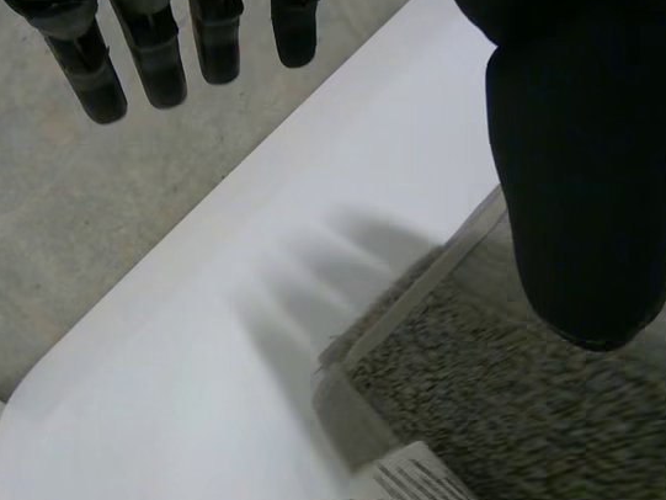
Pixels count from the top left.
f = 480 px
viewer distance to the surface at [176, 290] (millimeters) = 401
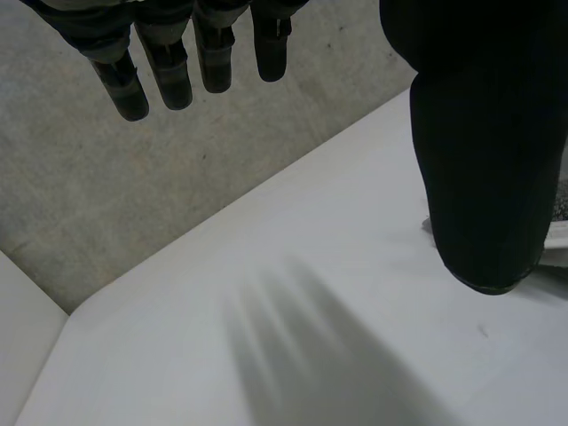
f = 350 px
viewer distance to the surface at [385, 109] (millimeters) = 681
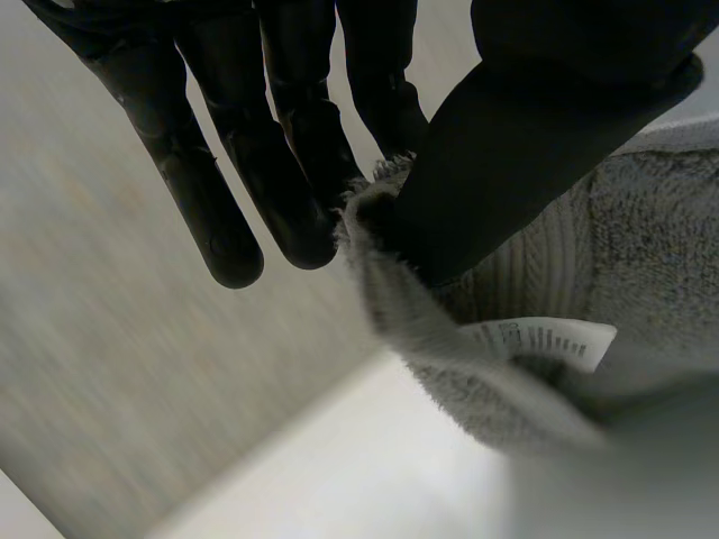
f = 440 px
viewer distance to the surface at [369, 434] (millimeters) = 532
